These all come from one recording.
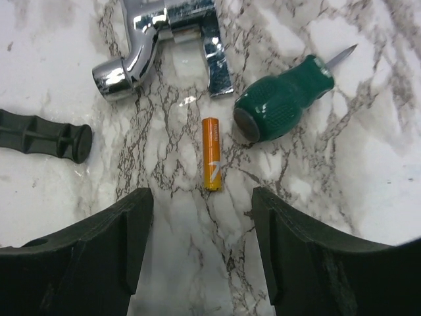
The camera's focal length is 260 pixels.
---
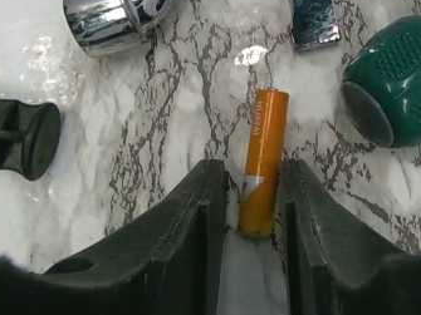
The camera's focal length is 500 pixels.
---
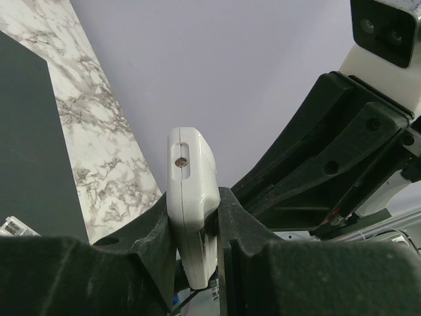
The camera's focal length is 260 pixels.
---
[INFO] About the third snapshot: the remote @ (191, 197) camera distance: 95 millimeters
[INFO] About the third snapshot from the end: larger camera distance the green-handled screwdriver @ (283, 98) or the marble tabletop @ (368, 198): the marble tabletop
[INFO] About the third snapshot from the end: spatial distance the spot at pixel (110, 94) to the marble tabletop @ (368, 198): 170 millimeters
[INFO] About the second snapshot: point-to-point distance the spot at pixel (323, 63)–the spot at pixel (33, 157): 92 millimeters
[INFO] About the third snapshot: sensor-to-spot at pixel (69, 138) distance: 465 millimeters
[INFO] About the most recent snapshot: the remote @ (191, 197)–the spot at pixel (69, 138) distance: 452 millimeters
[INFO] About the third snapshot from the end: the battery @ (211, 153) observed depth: 153 millimeters
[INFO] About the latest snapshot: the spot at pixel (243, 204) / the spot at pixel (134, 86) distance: 708 millimeters
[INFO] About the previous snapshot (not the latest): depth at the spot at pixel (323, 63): 154 millimeters
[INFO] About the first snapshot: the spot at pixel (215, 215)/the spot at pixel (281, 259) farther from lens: the spot at pixel (215, 215)
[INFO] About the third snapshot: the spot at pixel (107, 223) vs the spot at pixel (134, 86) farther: the spot at pixel (134, 86)
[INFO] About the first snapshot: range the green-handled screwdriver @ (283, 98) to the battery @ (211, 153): 50 millimeters
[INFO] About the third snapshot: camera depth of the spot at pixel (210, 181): 107 millimeters
